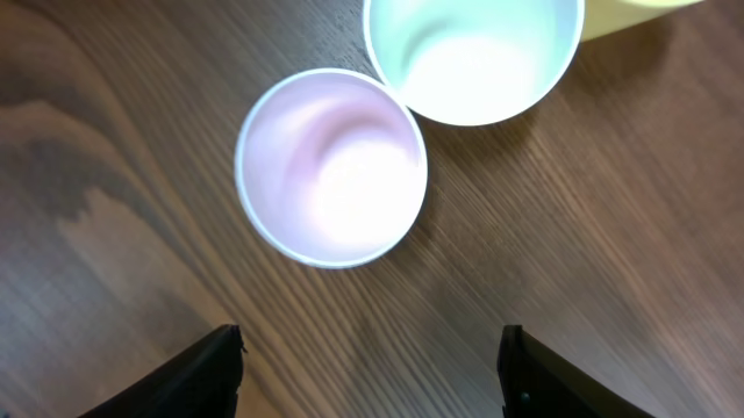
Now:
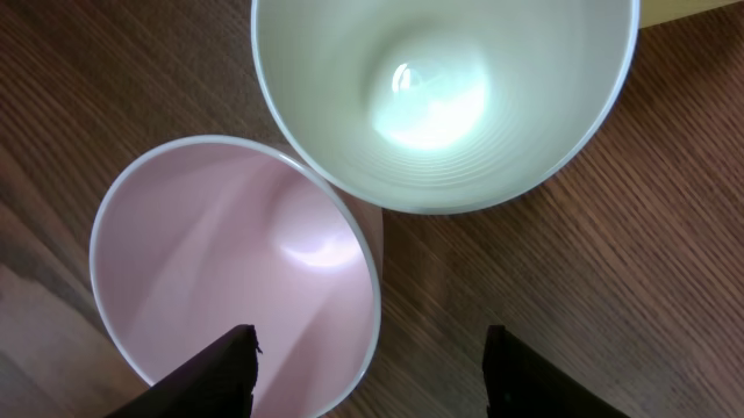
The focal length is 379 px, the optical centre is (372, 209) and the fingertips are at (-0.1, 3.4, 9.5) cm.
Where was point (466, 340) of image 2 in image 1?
[463, 263]
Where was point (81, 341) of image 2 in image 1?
[156, 255]
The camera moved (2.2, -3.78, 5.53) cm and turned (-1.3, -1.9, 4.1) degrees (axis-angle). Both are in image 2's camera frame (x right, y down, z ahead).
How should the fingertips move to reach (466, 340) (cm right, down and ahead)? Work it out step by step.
In image 1: (463, 263)
Lens distortion: small
Without the rotation = (463, 263) rotated by (1.3, 1.9, -4.1) degrees = (479, 248)
Parallax in y = 248 - 340 = -92 px
Pixels from centre = 248 - 209 = 39 px
Depth = (focal length · move down - pixels from centre · move ahead) / parallax = (379 · (-3.78) - 39 · 5.53) / (-92) = (-1432.62 - 215.67) / (-92) = -1648.29 / (-92) = 17.9 cm
Right of the camera = (x - centre x) · depth / focal length = (466 - 372) · 17.9 / 379 = 4.4 cm
Down from the camera = (y - centre y) · depth / focal length = (340 - 209) · 17.9 / 379 = 6.2 cm
Offset = (right, down, depth) - fingertips = (4.4, 6.2, 17.9) - (-0.1, 3.4, 9.5) = (4.5, 2.8, 8.4) cm
Between the fingers? no
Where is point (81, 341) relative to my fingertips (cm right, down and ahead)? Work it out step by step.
In image 1: (156, 255)
Lens distortion: small
Without the rotation = (156, 255) rotated by (1.3, 1.9, -4.1) degrees = (176, 260)
Parallax in x = 176 - 81 = 95 px
Pixels from centre = 176 - 372 = -196 px
Depth = (focal length · move right - pixels from centre · move ahead) / parallax = (379 · 2.2 - (-196) · 5.53) / 95 = (833.8 - (-1083.88)) / 95 = 1917.68 / 95 = 20.2 cm
Right of the camera ≈ -15.8 cm
Down from the camera ≈ 7.1 cm
Offset = (right, down, depth) - fingertips = (-15.8, 7.1, 20.2) - (-0.1, 3.4, 9.5) = (-15.7, 3.7, 10.7) cm
Between the fingers? no
